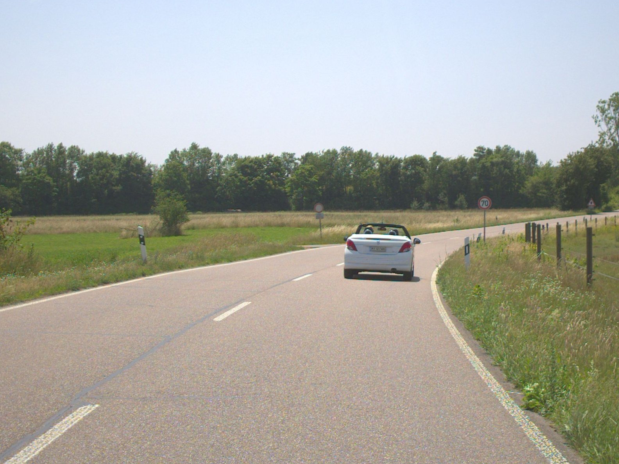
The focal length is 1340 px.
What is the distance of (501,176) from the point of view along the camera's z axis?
193ft

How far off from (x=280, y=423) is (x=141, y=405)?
1419 mm

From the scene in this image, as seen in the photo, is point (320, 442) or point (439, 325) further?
point (439, 325)

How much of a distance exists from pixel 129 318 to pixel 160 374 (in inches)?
250

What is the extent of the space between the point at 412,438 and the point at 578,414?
1.27 m

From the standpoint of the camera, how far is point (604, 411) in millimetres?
8697

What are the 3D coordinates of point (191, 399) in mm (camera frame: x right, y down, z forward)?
(-937, 1322, 10655)

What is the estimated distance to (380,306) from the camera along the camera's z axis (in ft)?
72.5

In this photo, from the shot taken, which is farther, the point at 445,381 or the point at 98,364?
the point at 98,364

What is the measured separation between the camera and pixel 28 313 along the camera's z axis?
19.0 m

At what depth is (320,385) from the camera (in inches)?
462

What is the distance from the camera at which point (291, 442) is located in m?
8.78

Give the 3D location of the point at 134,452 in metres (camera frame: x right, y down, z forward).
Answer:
(-1.09, 1.37, 8.40)

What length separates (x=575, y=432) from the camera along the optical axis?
891 cm

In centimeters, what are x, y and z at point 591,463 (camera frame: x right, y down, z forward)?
(170, 138, 806)

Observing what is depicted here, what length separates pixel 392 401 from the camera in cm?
1075

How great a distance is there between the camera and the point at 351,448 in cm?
866

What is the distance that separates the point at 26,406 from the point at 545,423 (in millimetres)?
3901

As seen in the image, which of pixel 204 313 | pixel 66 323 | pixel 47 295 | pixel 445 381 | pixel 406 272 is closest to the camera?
pixel 445 381

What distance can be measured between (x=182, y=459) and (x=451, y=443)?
1844 millimetres

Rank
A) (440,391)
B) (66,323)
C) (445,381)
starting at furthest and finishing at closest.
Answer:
(66,323) → (445,381) → (440,391)

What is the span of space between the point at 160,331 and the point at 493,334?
162 inches

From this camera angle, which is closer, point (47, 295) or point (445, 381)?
point (445, 381)
